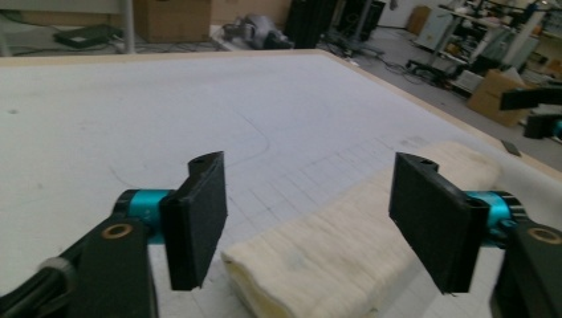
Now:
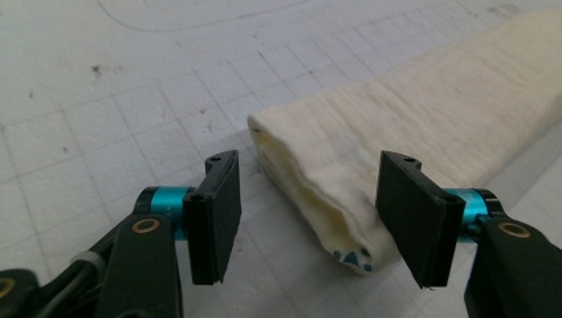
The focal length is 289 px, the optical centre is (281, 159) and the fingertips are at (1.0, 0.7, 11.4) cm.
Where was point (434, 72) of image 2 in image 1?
[352, 202]
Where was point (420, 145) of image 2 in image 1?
[347, 251]
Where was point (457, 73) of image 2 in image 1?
[369, 202]
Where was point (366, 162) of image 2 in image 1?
[308, 267]
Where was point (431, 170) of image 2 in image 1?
[356, 268]
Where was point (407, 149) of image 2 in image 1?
[338, 255]
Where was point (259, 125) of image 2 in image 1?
[230, 258]
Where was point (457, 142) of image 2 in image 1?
[373, 250]
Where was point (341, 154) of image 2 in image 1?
[290, 265]
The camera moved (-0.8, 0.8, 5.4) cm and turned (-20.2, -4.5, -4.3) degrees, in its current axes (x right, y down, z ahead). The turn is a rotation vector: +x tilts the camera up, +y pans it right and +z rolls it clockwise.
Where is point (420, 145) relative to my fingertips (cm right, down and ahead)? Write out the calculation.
In image 1: (347, 251)
Lens distortion: small
Without the rotation = (347, 251) rotated by (20.2, 4.5, 4.3) degrees = (364, 152)
Parallax in x = 364 - 420 = -56 px
Pixels from centre = 364 - 281 = 83 px
Depth = (focal length · move right - pixels from centre · move ahead) / parallax = (289 · (-0.8) - 83 · 5.4) / (-56) = (-231.2 - 448.2) / (-56) = -679.4 / (-56) = 12.1 cm
Right of the camera = (x - centre x) · depth / focal length = (420 - 281) · 12.1 / 289 = 5.8 cm
Down from the camera = (y - centre y) · depth / focal length = (145 - 159) · 12.1 / 289 = -0.6 cm
Offset = (right, down, depth) - fingertips = (5.8, -0.6, 12.1) - (1.0, 0.7, 11.4) = (4.8, -1.3, 0.7) cm
Between the fingers? maybe
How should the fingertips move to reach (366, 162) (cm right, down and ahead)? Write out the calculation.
In image 1: (308, 267)
Lens distortion: small
Without the rotation = (308, 267) rotated by (20.2, 4.5, 4.3) degrees = (325, 163)
Parallax in x = 325 - 366 = -41 px
Pixels from centre = 325 - 281 = 44 px
Depth = (focal length · move right - pixels from centre · move ahead) / parallax = (289 · (-0.8) - 44 · 5.4) / (-41) = (-231.2 - 237.6) / (-41) = -468.8 / (-41) = 11.4 cm
Right of the camera = (x - centre x) · depth / focal length = (366 - 281) · 11.4 / 289 = 3.4 cm
Down from the camera = (y - centre y) · depth / focal length = (162 - 159) · 11.4 / 289 = 0.1 cm
Offset = (right, down, depth) - fingertips = (3.4, 0.1, 11.4) - (1.0, 0.7, 11.4) = (2.4, -0.6, 0.0) cm
Between the fingers? maybe
